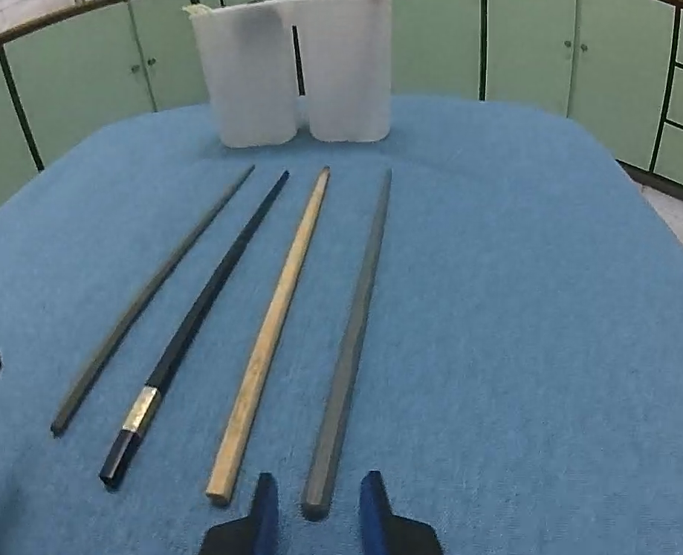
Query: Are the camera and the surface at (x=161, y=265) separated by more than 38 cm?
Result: No
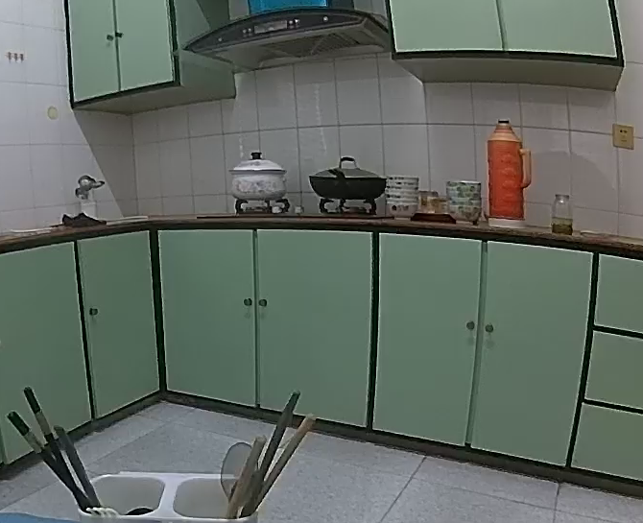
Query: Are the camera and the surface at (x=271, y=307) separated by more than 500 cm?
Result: No
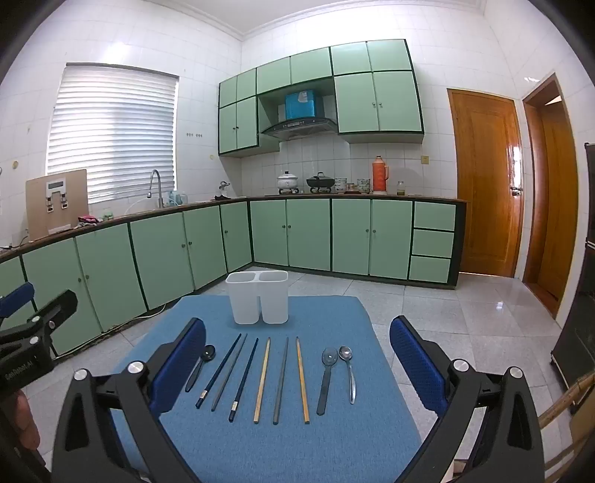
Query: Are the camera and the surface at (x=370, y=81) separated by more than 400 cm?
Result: No
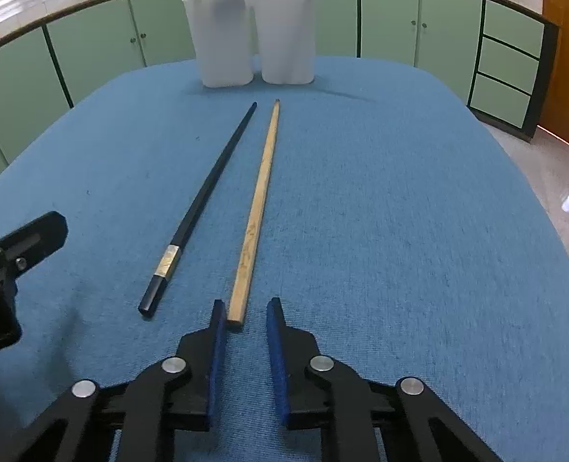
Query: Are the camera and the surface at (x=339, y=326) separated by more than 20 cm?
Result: No
